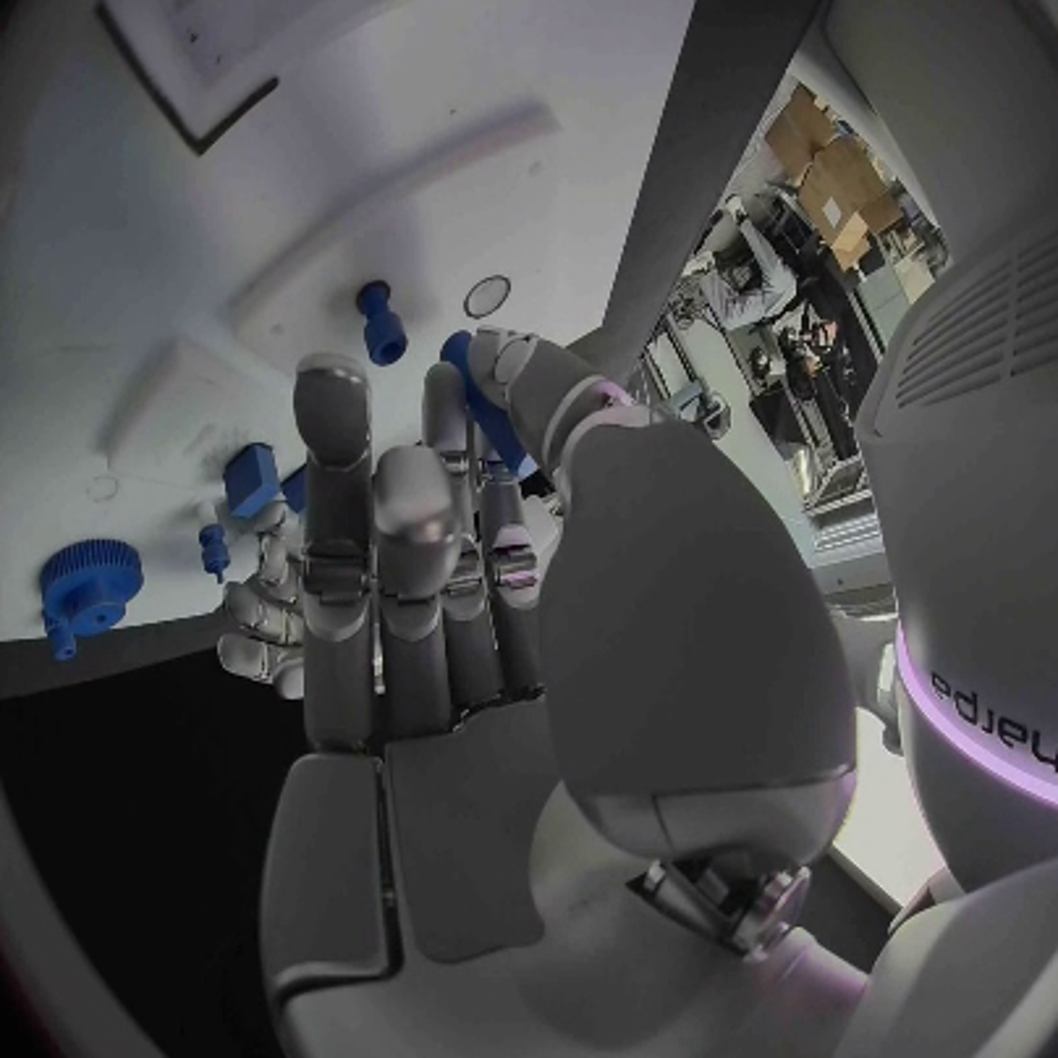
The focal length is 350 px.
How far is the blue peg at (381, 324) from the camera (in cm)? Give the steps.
True size ≈ 2.2 cm
Edges: (371, 284), (391, 363)
Size in pixels = √((391 - 371)² + (363 - 284)²) = 81 px
Distance = focal length × true size / size in pixels = 350 × 2.2 / 81 = 9.5 cm
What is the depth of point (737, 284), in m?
2.008
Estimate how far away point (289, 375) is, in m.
0.101
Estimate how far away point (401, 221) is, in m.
0.084
